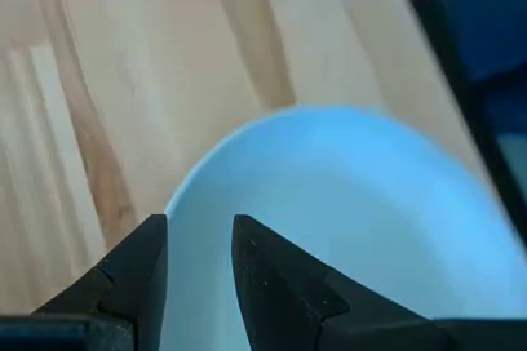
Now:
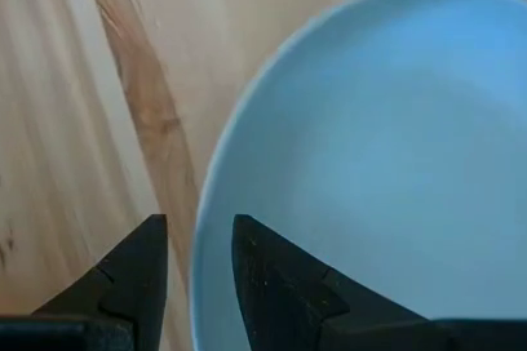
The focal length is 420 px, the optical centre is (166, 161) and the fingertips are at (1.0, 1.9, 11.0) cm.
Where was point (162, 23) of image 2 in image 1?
[120, 131]
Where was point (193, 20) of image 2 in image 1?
[145, 128]
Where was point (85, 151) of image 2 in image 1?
[56, 232]
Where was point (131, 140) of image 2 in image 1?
[93, 221]
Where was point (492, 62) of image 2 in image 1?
[380, 165]
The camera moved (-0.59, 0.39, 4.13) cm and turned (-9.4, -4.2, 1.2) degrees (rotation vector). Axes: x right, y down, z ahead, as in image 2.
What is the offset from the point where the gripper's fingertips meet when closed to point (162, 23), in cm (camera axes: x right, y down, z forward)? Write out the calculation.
Same point in image 1: (120, 131)
Lens distortion: small
Corrected for the turn = (120, 131) rotated by (9.4, 4.2, -1.2) degrees = (149, 61)
Disparity in y = 61 − 23 = 38 px
Pixels from centre = 61 − 161 = -100 px
Depth = (focal length × move down − pixels from centre × move ahead) ÷ disparity = (420 × 0.39 − (-100) × 4.13) ÷ 38 = (163.8 − (-413)) ÷ 38 = 576.8 ÷ 38 = 15.2 cm
Right of the camera = (x − centre x) × depth ÷ focal length = (162 − 166) × 15.2 ÷ 420 = -0.1 cm
Down from the camera = (y − centre y) × depth ÷ focal length = (23 − 161) × 15.2 ÷ 420 = -5.0 cm
From the fingertips = (right, down, depth) − fingertips = (-0.1, -5.0, 15.2) − (1.0, 1.9, 11.0) = (-1.1, -6.9, 4.2) cm
Would the fingertips close on that exact spot? no
